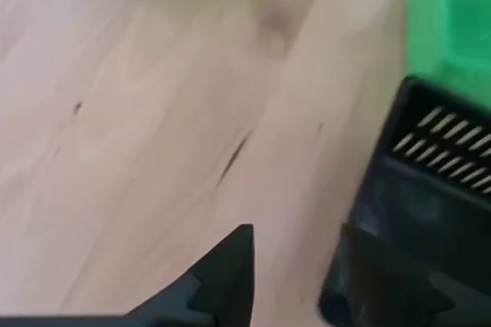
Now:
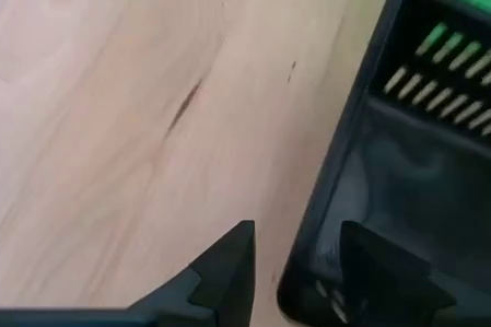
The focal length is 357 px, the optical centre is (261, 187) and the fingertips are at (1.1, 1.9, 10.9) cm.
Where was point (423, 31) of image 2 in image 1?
[426, 110]
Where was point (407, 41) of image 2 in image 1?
[412, 116]
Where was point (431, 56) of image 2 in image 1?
[430, 127]
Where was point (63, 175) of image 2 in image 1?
[138, 213]
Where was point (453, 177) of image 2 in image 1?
[451, 219]
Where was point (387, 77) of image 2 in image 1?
[397, 140]
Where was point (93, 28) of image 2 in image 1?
[161, 96]
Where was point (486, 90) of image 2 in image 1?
[473, 153]
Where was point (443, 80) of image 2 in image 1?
[440, 145]
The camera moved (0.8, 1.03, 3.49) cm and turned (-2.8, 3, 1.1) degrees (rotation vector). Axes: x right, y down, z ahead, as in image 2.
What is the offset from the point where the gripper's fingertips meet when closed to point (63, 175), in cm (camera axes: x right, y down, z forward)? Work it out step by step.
In image 1: (138, 213)
Lens distortion: small
With the camera's turn undone = (138, 213) rotated by (2.8, -3, -1.1) degrees = (117, 198)
Disparity in x = 117 - 63 = 54 px
Pixels from centre = 117 - 261 = -144 px
Depth = (focal length · move right - pixels from centre · move ahead) / disparity = (357 · 0.8 - (-144) · 3.49) / 54 = (285.6 - (-502.56)) / 54 = 788.16 / 54 = 14.6 cm
Right of the camera = (x - centre x) · depth / focal length = (63 - 261) · 14.6 / 357 = -8.1 cm
Down from the camera = (y - centre y) · depth / focal length = (175 - 187) · 14.6 / 357 = -0.5 cm
Offset = (right, down, depth) - fingertips = (-8.1, -0.5, 14.6) - (1.1, 1.9, 10.9) = (-9.2, -2.4, 3.7) cm
Would closing now pinch that exact spot? no
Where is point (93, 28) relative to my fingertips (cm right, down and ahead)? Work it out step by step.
In image 1: (161, 96)
Lens distortion: small
With the camera's turn undone = (161, 96) rotated by (2.8, -3, -1.1) degrees = (137, 78)
Disparity in y = 78 - 28 = 50 px
Pixels from centre = 78 - 187 = -109 px
Depth = (focal length · move down - pixels from centre · move ahead) / disparity = (357 · 1.03 - (-109) · 3.49) / 50 = (367.71 - (-380.41)) / 50 = 748.12 / 50 = 15.0 cm
Right of the camera = (x - centre x) · depth / focal length = (93 - 261) · 15.0 / 357 = -7.1 cm
Down from the camera = (y - centre y) · depth / focal length = (28 - 187) · 15.0 / 357 = -6.7 cm
Offset = (right, down, depth) - fingertips = (-7.1, -6.7, 15.0) - (1.1, 1.9, 10.9) = (-8.2, -8.6, 4.1) cm
Would closing now pinch that exact spot? no
